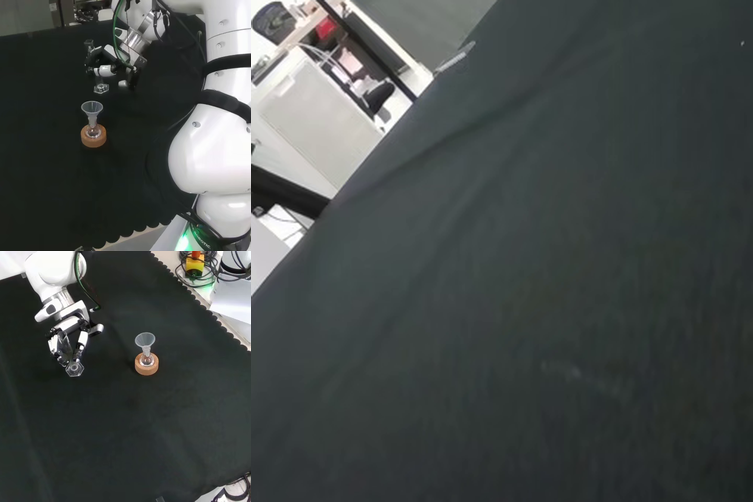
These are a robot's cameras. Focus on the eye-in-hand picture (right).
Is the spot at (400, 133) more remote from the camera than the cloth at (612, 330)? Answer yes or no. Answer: Yes.
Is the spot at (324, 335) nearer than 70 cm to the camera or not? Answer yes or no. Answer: Yes.
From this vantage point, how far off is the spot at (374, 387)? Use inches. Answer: 13.1 in.
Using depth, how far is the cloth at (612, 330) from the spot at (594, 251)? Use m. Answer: 0.049 m.
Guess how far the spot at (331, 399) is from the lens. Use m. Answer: 0.355 m.
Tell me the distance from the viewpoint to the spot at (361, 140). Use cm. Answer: 279.7 cm.
